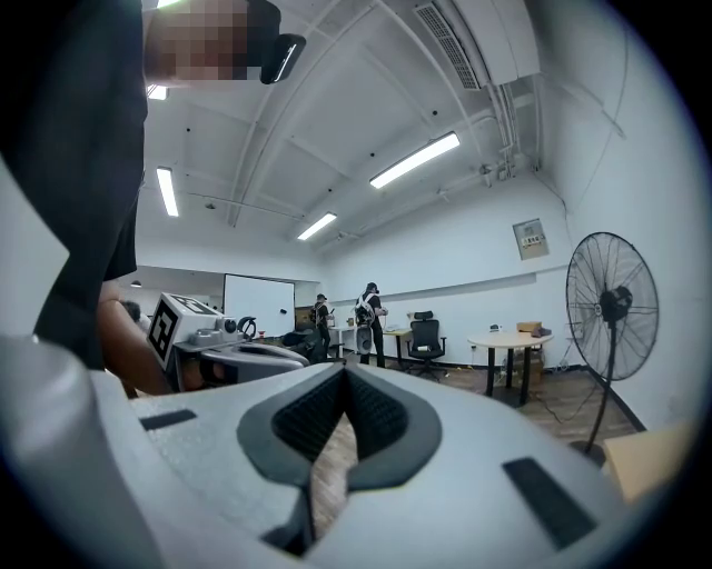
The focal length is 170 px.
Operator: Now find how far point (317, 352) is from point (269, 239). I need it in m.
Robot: 3.39
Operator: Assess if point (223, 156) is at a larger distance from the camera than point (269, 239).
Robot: No
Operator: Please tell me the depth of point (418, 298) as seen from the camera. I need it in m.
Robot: 3.25
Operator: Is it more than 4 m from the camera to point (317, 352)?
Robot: No
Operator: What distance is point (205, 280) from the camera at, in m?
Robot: 4.49
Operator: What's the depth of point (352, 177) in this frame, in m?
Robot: 2.64
